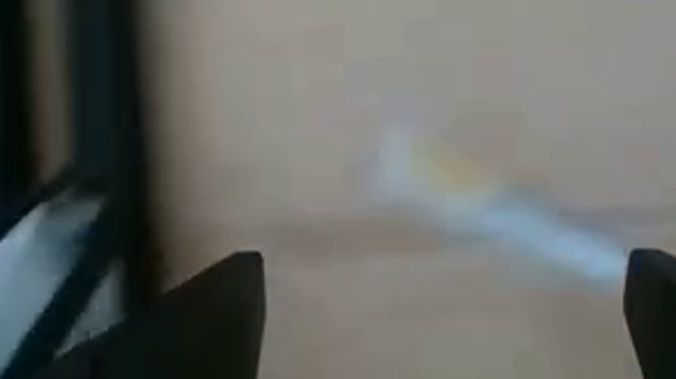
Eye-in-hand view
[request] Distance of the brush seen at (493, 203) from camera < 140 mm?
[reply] No.
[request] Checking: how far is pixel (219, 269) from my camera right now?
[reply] 99 mm.
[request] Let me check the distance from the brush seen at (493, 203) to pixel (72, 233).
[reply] 145 mm.
